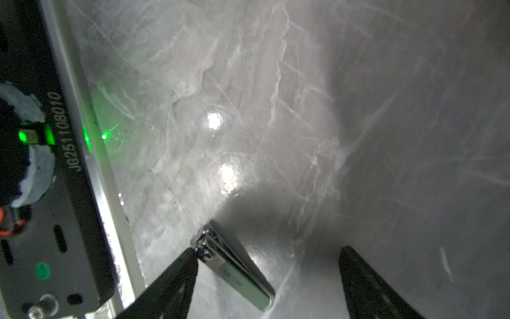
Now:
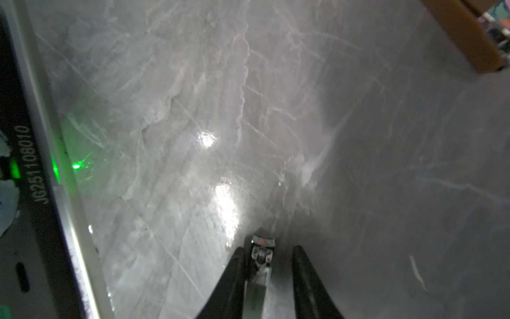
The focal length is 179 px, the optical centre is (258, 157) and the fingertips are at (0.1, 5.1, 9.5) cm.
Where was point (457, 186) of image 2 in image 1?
[501, 181]
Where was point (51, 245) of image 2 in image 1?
[85, 211]
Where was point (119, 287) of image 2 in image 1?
[148, 255]
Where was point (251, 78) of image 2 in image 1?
[289, 53]
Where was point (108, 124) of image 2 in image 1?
[138, 96]
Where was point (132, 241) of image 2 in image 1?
[161, 213]
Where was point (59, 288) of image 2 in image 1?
[94, 253]
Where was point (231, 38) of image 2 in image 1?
[270, 7]
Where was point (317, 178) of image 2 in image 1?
[351, 164]
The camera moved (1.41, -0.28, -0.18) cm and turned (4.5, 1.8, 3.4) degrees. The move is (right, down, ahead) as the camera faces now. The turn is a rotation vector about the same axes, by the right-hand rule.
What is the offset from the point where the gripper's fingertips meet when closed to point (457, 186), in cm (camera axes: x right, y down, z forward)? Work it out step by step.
Same point in image 1: (501, 181)
Lens distortion: small
Without the rotation = (501, 181) rotated by (-4.5, -1.8, -3.4) degrees = (489, 180)
Parallax in x = 489 − 457 = 32 px
Pixels from centre = 489 − 258 = 231 px
Depth = (focal length × move right − pixels from centre × move ahead) ÷ parallax = (179 × 1.41 − 231 × (-0.18)) ÷ 32 = (252.39 − (-41.58)) ÷ 32 = 293.97 ÷ 32 = 9.2 cm
Right of the camera = (x − centre x) × depth ÷ focal length = (457 − 258) × 9.2 ÷ 179 = 10.2 cm
Down from the camera = (y − centre y) × depth ÷ focal length = (186 − 157) × 9.2 ÷ 179 = 1.5 cm
From the fingertips = (right, down, depth) − fingertips = (10.2, 1.5, 9.2) − (0.1, 5.1, 9.5) = (10.1, -3.6, -0.3) cm
Between the fingers? no
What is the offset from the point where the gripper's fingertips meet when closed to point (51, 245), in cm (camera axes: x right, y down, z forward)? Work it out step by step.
Same point in image 1: (85, 211)
Lens distortion: small
Without the rotation = (85, 211) rotated by (-4.5, -1.8, -3.4) degrees = (72, 240)
Parallax in x = 72 − 51 = 21 px
Pixels from centre = 72 − 258 = -186 px
Depth = (focal length × move right − pixels from centre × move ahead) ÷ parallax = (179 × 1.41 − (-186) × (-0.18)) ÷ 21 = (252.39 − 33.48) ÷ 21 = 218.91 ÷ 21 = 10.4 cm
Right of the camera ≈ -12.1 cm
Down from the camera ≈ 4.8 cm
From the fingertips = (right, down, depth) − fingertips = (-12.1, 4.8, 10.4) − (0.1, 5.1, 9.5) = (-12.2, -0.3, 0.9) cm
Between the fingers? no
